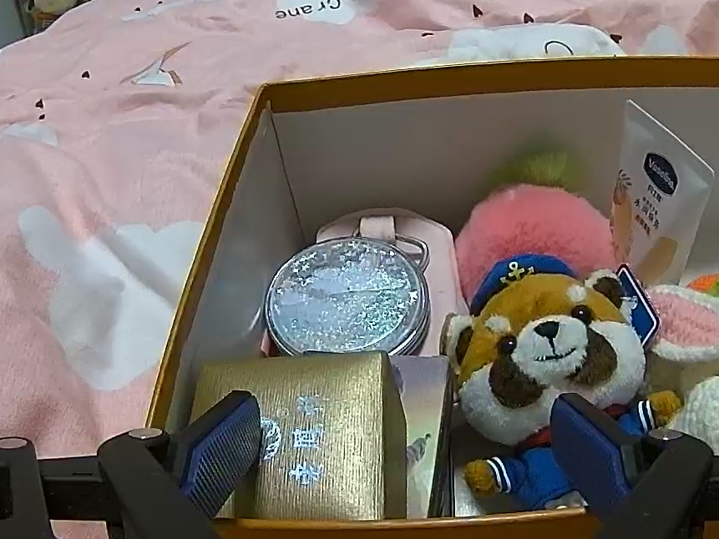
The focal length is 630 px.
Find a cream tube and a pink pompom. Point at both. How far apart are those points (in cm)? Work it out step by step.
Cream tube: at (657, 194), depth ~ 24.5 cm
Pink pompom: at (524, 234), depth ~ 27.4 cm
Gap in the image plane ~ 5.5 cm
Depth gap = 27.4 - 24.5 = 2.9 cm
Distance = sqrt(gap in the image plane**2 + depth gap**2) = sqrt(5.5**2 + 2.9**2) = 6.2 cm
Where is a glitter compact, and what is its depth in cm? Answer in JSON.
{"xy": [346, 297], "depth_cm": 26.7}
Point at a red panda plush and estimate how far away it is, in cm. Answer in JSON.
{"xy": [543, 348], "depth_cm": 20.6}
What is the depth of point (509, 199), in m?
0.291
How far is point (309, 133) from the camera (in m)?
0.302
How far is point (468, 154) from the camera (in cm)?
31.0
